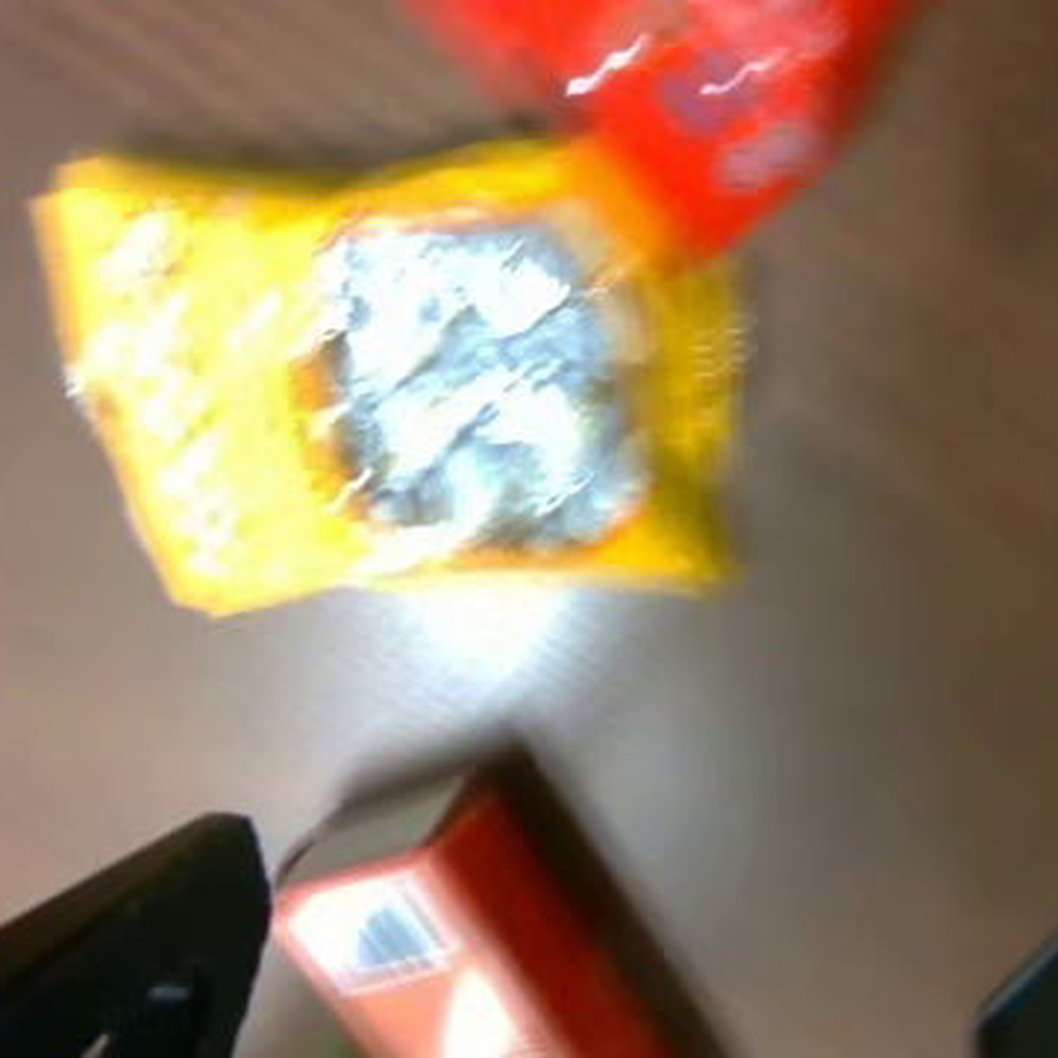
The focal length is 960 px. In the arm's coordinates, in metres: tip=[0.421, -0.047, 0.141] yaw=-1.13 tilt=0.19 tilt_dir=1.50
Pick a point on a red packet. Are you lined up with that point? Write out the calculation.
Red packet: pixel (680, 72)
Spot straight below the gripper: (770, 453)
Error right in the image: about -0.020 m
Error up in the image: about 0.082 m
Image right, in the arm's axes = (cos(yaw), sin(yaw)) = (cos(-1.13), sin(-1.13)) = (0.427, -0.904)
Image up, in the arm's axes = (-sin(yaw), cos(yaw)) = (0.904, 0.427)
Move = error right * image right + error up * image up = -0.020 * (0.427, -0.904) + 0.082 * (0.904, 0.427) = (0.066, 0.053) m
New position = tip + move = (0.421, -0.047) + (0.066, 0.053) = (0.487, 0.006) m
Distance to move = sqrt(0.066^2 + 0.053^2) = 0.085 m
Lined up (within 0.02 m)? 0.085 >= 0.02, so no
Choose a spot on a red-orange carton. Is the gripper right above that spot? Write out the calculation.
Red-orange carton: pixel (459, 927)
Spot straight below the gripper: (770, 453)
Error right in the image: about -0.076 m
Error up in the image: about -0.127 m
Image right, in the arm's axes = (cos(yaw), sin(yaw)) = (cos(-1.13), sin(-1.13)) = (0.427, -0.904)
Image up, in the arm's axes = (-sin(yaw), cos(yaw)) = (0.904, 0.427)
Move = error right * image right + error up * image up = -0.076 * (0.427, -0.904) + (-0.127) * (0.904, 0.427) = (-0.147, 0.014) m
New position = tip + move = (0.421, -0.047) + (-0.147, 0.014) = (0.274, -0.033) m
Distance to move = sqrt((-0.147)^2 + 0.014^2) = 0.148 m
Lined up (within 0.02 m)? 0.148 >= 0.02, so no
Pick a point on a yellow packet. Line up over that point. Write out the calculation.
Yellow packet: pixel (415, 383)
Spot straight below the gripper: (770, 453)
Error right in the image: about -0.080 m
Error up in the image: about 0.019 m
Image right, in the arm's axes = (cos(yaw), sin(yaw)) = (cos(-1.13), sin(-1.13)) = (0.427, -0.904)
Image up, in the arm's axes = (-sin(yaw), cos(yaw)) = (0.904, 0.427)
Move = error right * image right + error up * image up = -0.080 * (0.427, -0.904) + 0.019 * (0.904, 0.427) = (-0.017, 0.080) m
New position = tip + move = (0.421, -0.047) + (-0.017, 0.080) = (0.404, 0.033) m
Distance to move = sqrt((-0.017)^2 + 0.080^2) = 0.082 m
Already lined up (within 0.02 m)? 0.082 >= 0.02, so no
